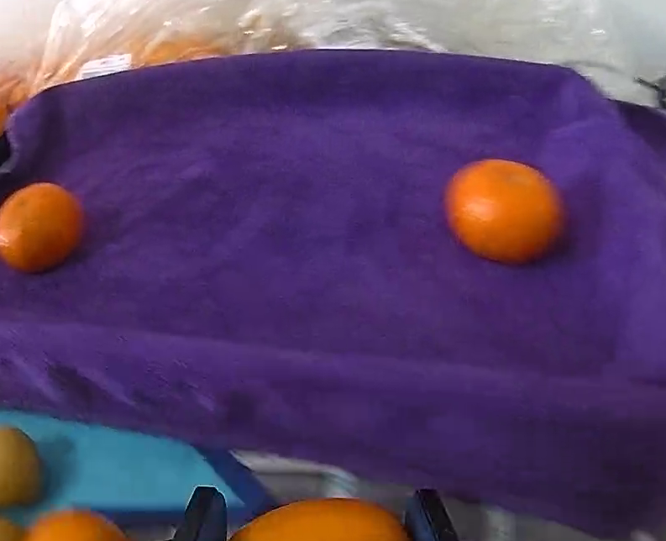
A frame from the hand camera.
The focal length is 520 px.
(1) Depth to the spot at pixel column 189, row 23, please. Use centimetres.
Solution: 34.8 centimetres
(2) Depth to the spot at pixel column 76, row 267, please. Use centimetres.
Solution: 20.3 centimetres
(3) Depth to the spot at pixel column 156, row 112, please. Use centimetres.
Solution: 28.8 centimetres
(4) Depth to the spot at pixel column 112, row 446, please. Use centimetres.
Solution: 14.4 centimetres
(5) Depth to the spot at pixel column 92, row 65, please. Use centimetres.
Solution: 34.0 centimetres
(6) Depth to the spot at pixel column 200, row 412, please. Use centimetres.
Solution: 13.1 centimetres
